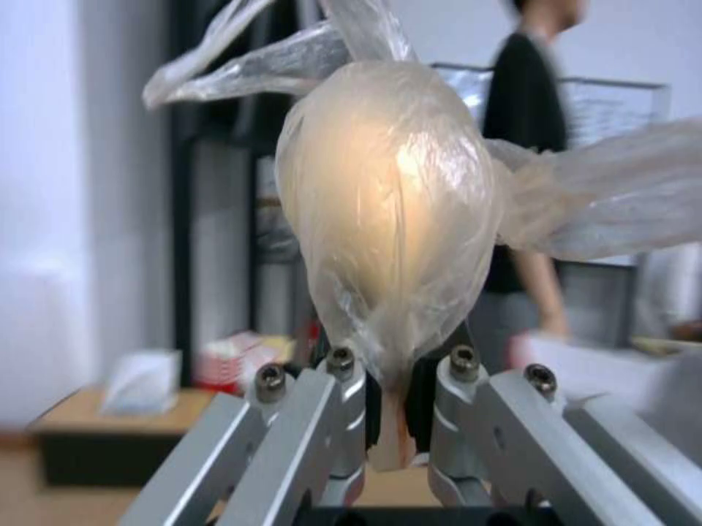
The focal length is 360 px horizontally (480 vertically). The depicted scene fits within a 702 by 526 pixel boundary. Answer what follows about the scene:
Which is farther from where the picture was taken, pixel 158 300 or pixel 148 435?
pixel 158 300

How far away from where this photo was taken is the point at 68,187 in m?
0.57

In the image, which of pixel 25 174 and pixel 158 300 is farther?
pixel 158 300

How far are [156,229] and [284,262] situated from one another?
3.229 ft

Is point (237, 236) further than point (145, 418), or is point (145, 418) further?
point (237, 236)

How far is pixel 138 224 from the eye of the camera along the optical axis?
0.66m

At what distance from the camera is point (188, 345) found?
70.9 cm

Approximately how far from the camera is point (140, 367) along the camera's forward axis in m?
0.56

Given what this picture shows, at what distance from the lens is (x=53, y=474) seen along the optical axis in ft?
1.70

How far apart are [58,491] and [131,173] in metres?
0.39

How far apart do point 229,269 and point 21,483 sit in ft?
2.01

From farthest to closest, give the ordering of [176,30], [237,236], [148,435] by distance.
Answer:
[237,236] → [176,30] → [148,435]

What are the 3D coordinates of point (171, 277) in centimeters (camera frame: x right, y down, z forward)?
(-36.4, 2.1, 71.3)

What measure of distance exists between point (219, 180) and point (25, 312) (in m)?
0.47

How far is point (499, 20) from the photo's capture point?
2.36 meters

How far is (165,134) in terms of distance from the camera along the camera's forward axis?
0.69 meters

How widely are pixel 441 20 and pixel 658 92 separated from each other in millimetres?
1482

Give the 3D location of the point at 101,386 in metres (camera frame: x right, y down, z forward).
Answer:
(-0.427, 0.157, 0.600)

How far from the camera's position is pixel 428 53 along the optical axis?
2400 mm

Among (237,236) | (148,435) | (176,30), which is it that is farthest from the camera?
(237,236)

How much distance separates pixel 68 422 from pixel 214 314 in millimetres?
490

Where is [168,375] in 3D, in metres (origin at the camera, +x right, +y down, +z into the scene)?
(-0.292, 0.134, 0.563)

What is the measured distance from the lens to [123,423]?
526 mm
